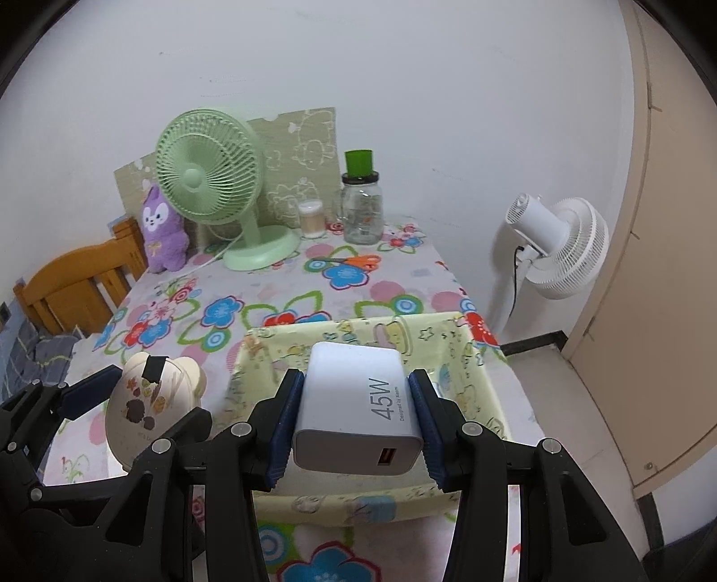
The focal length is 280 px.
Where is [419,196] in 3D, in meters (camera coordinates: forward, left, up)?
(0.633, -0.156, 0.274)

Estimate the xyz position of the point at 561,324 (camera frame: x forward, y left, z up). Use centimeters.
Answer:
(108.2, -100.6, -8.5)

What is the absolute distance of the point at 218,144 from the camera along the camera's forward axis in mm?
320

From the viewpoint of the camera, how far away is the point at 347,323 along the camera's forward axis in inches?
9.34

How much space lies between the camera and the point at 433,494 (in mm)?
126

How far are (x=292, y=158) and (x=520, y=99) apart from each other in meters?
0.605

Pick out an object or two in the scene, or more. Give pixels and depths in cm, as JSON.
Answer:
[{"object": "open box", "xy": [475, 358], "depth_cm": 19.8}]

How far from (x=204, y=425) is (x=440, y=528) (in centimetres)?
20.5

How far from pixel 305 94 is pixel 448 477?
0.647 metres

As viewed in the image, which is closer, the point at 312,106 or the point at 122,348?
the point at 122,348

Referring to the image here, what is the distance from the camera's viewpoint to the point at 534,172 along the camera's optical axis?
0.596m

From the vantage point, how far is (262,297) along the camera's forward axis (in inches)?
17.16

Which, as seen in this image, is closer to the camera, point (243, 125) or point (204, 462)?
point (204, 462)

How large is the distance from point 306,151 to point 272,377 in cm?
50.3

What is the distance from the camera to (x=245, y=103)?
1.443ft

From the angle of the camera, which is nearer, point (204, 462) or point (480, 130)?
point (204, 462)

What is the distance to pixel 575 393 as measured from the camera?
3.083 ft

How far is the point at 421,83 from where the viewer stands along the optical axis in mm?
452
